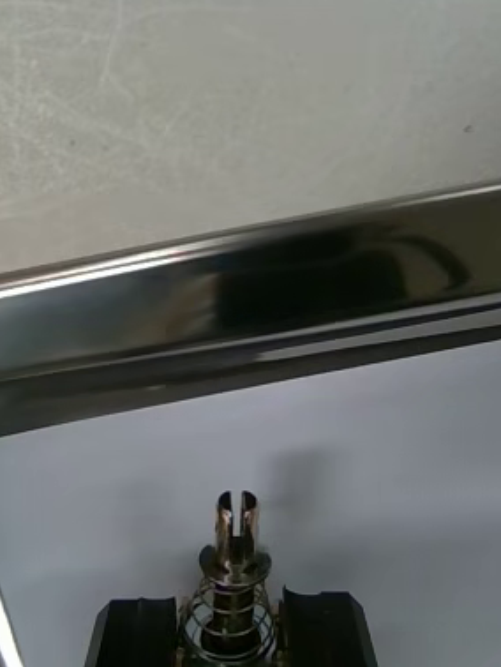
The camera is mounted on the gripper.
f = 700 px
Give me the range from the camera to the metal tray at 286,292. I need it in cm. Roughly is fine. It's about 8 centimeters away.
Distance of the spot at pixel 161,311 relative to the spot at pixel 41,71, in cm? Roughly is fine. Roughly 5 centimeters in a straight line.
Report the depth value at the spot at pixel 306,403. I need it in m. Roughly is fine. The depth is 0.11 meters.
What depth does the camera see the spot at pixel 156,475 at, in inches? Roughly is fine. The camera is 4 inches from the spot at pixel 156,475.
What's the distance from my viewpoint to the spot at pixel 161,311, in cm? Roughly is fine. It's 8 centimeters away.
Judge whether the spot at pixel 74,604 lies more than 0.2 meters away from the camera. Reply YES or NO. NO
